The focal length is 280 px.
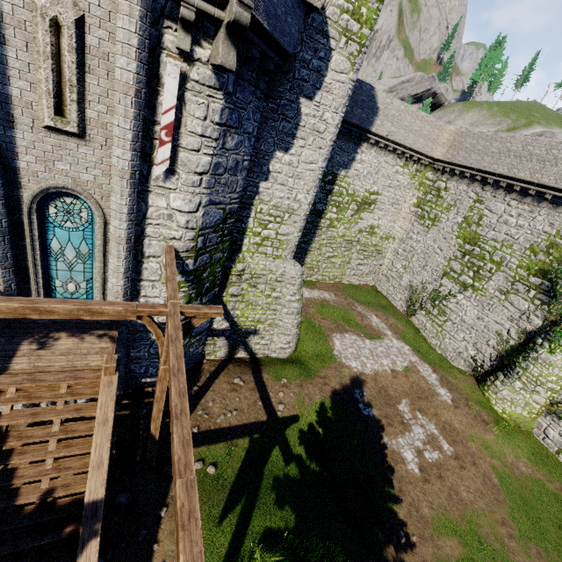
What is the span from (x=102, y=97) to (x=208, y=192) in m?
3.51

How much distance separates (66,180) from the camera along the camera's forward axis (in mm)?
7551

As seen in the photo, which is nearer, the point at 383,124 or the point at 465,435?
the point at 465,435

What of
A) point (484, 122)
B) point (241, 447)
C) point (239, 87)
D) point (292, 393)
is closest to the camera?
point (239, 87)

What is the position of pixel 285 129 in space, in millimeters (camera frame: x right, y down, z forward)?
(207, -6490, 12039)

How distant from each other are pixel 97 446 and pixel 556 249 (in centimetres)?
2486

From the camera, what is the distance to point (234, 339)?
51.9ft

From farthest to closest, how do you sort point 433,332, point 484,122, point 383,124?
point 484,122, point 433,332, point 383,124

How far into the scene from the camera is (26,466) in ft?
20.4

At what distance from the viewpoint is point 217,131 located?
840 centimetres

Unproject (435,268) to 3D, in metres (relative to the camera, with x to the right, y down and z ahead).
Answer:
(13.59, -1.12, 24.64)

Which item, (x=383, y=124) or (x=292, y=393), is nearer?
(x=292, y=393)

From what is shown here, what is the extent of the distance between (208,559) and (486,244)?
24380 mm

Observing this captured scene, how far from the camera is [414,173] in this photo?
84.1 feet

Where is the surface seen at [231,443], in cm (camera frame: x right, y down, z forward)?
(-201, 659, 1137)

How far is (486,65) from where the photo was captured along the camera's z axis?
65125 millimetres

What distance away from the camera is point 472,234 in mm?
22109

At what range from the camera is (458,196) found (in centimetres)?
2334

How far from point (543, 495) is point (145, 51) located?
25.1 metres

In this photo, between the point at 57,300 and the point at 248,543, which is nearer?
the point at 57,300

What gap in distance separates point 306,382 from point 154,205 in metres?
12.0

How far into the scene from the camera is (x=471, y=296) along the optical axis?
858 inches

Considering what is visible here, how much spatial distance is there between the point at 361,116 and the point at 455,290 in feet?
50.9
